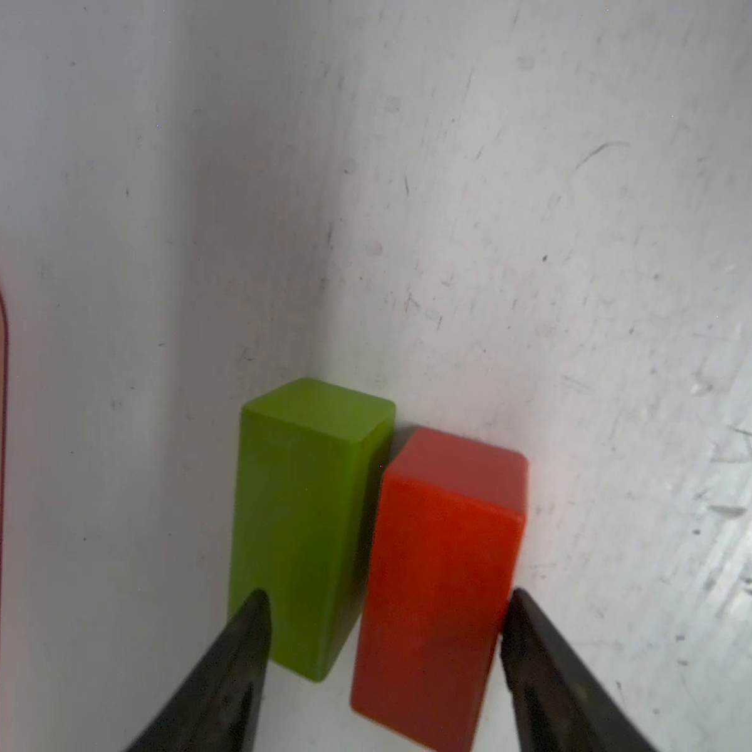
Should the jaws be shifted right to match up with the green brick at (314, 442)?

No

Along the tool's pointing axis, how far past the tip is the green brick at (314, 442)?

13 mm

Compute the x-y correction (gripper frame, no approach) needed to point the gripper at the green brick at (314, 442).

Left: 15 mm, up: 33 mm

